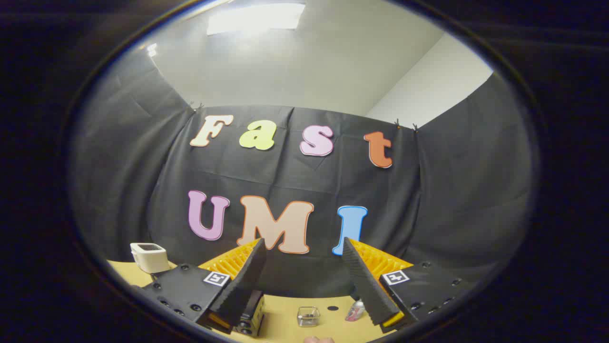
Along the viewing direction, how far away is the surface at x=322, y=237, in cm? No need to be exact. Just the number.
71
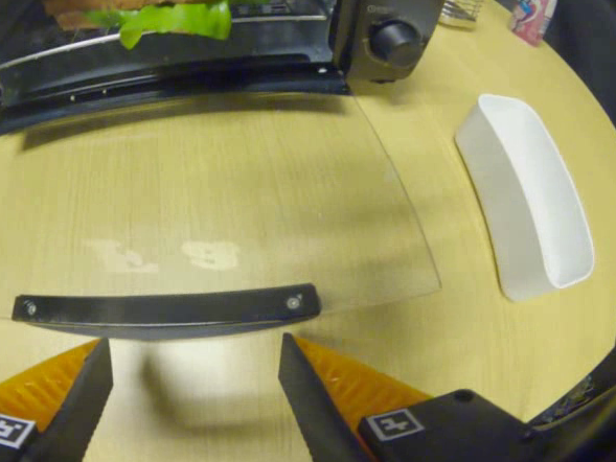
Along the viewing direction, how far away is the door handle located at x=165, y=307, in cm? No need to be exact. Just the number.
16
